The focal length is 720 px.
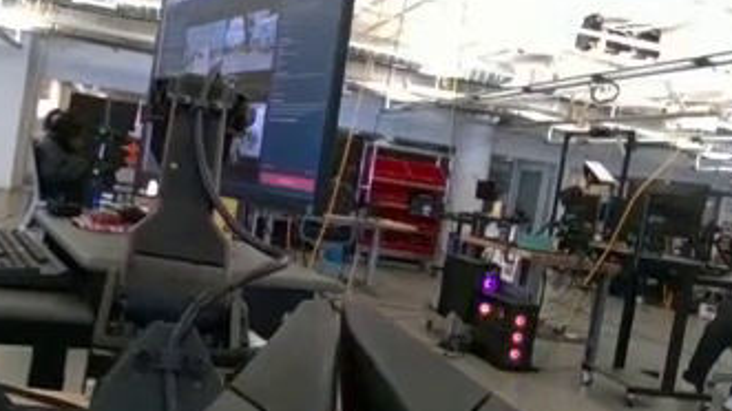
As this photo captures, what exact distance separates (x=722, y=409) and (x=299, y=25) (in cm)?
502.1

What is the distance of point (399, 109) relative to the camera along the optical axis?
5869mm

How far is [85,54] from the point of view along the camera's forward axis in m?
5.245

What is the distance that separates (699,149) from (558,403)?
269.2 centimetres

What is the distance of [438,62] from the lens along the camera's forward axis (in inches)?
225.81

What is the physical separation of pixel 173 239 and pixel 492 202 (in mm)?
5522

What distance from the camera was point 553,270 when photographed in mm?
5426

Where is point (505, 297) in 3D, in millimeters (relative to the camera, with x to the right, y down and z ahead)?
(963, 652, 5297)

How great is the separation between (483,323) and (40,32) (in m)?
3.928

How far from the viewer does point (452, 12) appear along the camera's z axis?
570.3 centimetres

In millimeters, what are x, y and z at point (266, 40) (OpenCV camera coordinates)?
(-166, -271, 1179)

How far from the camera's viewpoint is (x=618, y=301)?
5913 mm

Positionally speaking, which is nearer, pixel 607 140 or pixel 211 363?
pixel 211 363

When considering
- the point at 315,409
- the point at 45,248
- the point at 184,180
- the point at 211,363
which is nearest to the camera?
the point at 315,409

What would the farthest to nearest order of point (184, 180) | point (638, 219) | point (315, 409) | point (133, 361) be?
1. point (638, 219)
2. point (184, 180)
3. point (133, 361)
4. point (315, 409)

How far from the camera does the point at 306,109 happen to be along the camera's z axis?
1075 millimetres

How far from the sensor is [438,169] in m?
5.966

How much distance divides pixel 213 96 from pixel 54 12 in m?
5.307

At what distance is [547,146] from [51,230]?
5186 mm

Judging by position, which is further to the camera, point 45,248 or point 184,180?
point 45,248

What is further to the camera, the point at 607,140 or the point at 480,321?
the point at 607,140

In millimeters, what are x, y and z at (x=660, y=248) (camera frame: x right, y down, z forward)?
(1904, 284, 5031)

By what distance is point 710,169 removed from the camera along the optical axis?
242.55 inches
